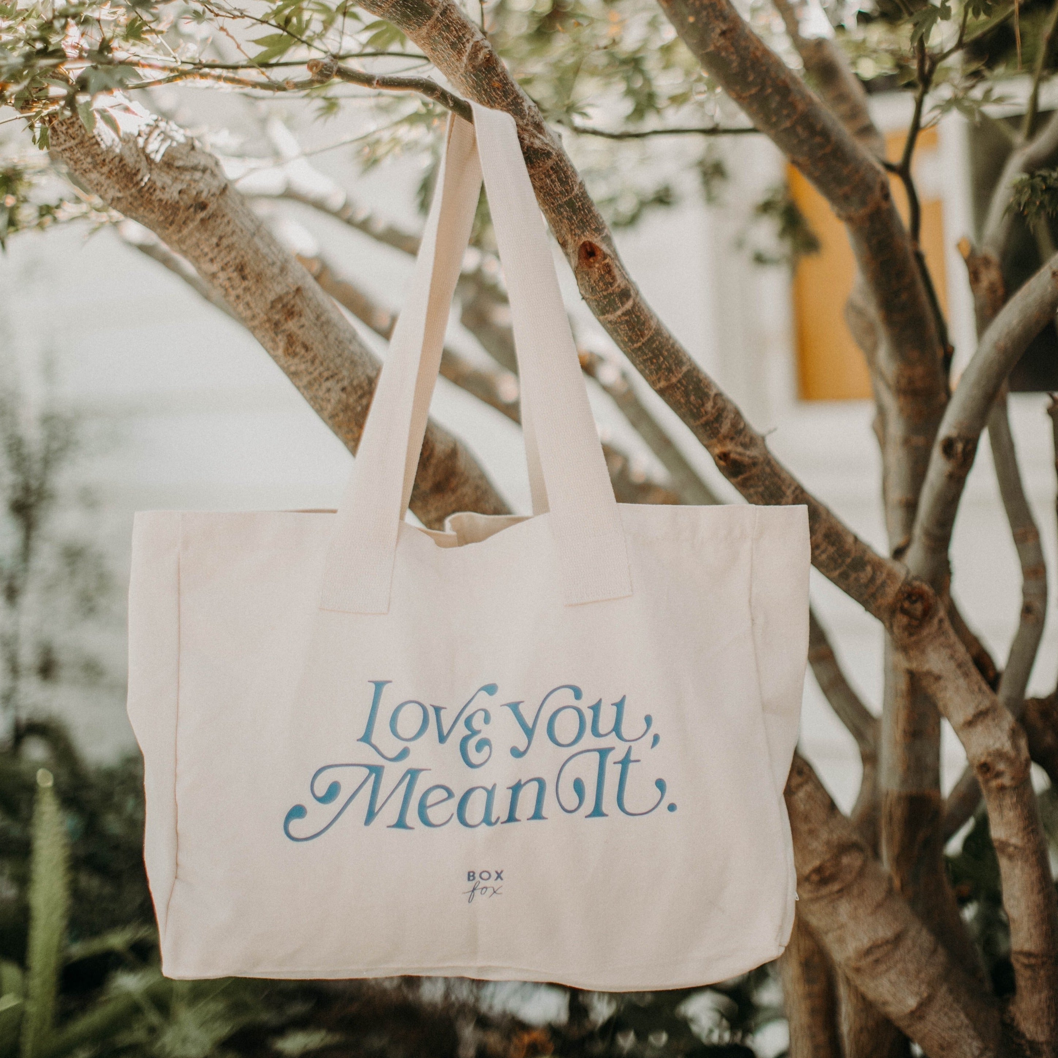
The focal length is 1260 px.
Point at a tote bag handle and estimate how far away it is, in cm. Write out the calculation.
Location: (541, 387)
Opposite edges: (384, 611), (494, 112)
Size in pixels = sqrt((494 - 384)^2 + (611 - 112)^2) = 511 px
Real size ≈ 37.3 cm
Depth = focal length * real size / size in pixels = 1260 * 37.3 / 511 = 92.0 cm
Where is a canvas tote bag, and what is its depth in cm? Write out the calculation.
Location: (471, 691)
Opposite edges: (401, 970), (509, 120)
Size in pixels = sqrt((509 - 401)^2 + (970 - 120)^2) = 857 px
Real size ≈ 62.4 cm
Depth = focal length * real size / size in pixels = 1260 * 62.4 / 857 = 91.7 cm
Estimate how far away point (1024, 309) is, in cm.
104.2
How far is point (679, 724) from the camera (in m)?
0.92
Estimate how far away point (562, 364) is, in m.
0.92
